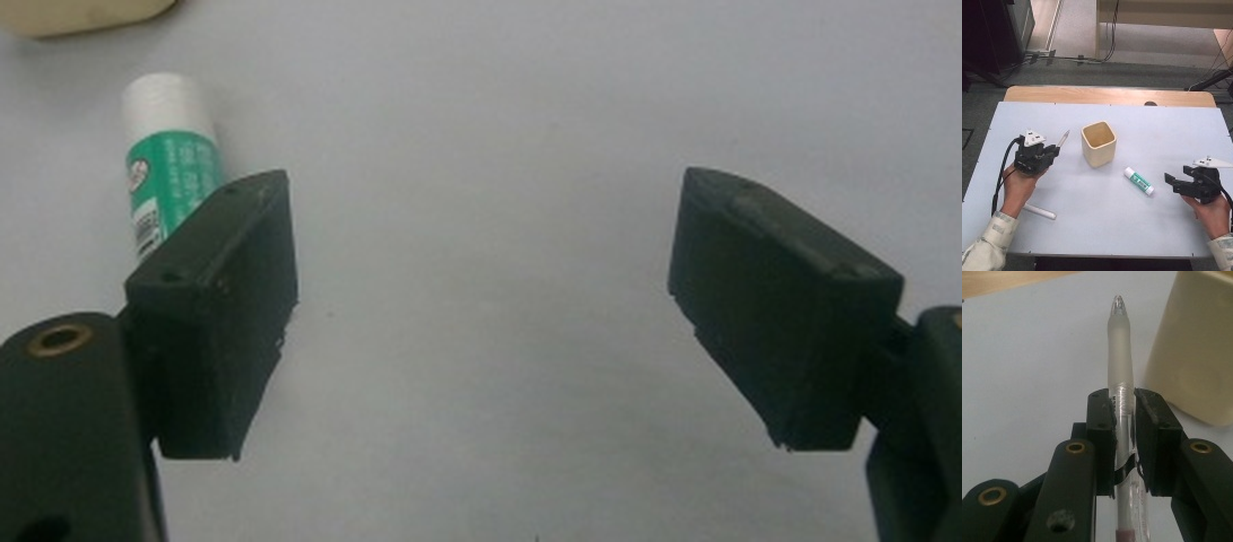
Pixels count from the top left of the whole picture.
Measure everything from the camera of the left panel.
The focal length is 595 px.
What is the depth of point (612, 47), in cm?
18.6
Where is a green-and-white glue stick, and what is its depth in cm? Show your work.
Pixel: (168, 165)
Opposite edges: (126, 168), (220, 157)
Span in the image = sqrt((220 - 126)^2 + (168 - 157)^2) = 95 px
True span: about 2.5 cm
Distance = focal length * true span / span in the image = 595 * 2.5 / 95 = 15.7 cm
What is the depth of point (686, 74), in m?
0.18
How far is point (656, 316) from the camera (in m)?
0.14
